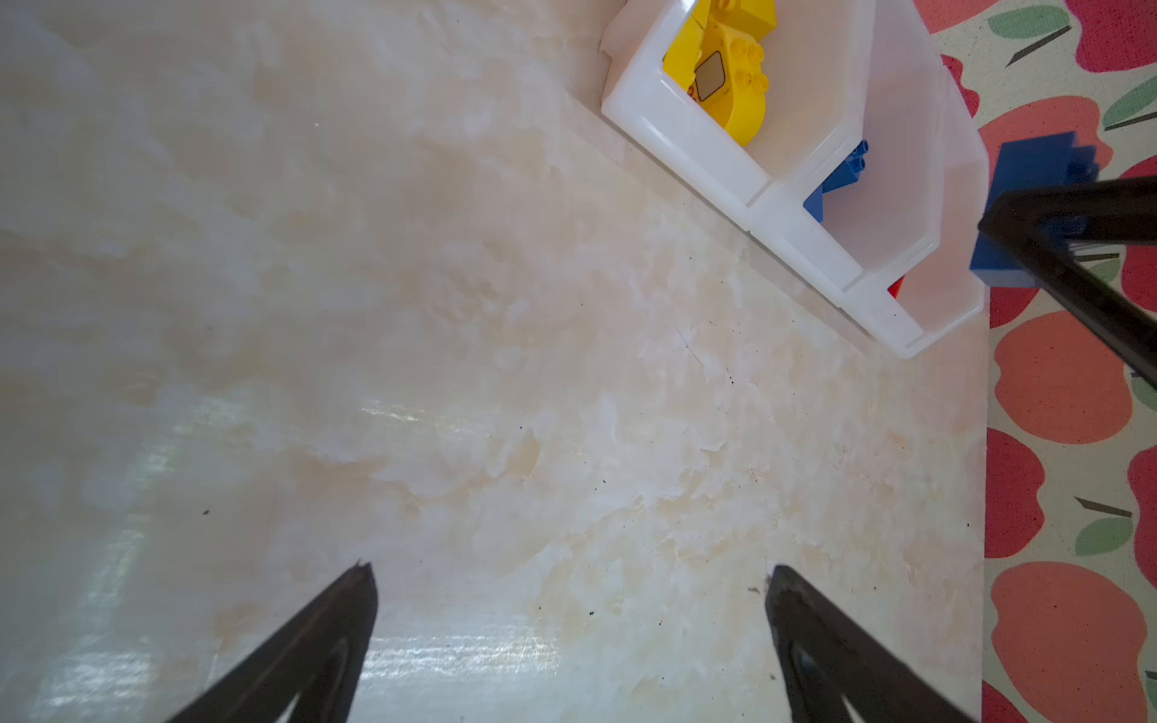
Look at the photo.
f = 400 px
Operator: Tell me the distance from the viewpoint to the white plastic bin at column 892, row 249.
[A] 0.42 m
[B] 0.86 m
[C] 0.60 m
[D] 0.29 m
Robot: D
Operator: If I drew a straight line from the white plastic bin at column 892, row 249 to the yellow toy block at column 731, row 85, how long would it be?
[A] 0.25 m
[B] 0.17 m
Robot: B
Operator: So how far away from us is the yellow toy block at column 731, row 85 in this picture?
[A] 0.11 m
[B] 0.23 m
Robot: B
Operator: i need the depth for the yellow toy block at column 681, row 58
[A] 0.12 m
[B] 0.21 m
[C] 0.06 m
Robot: B
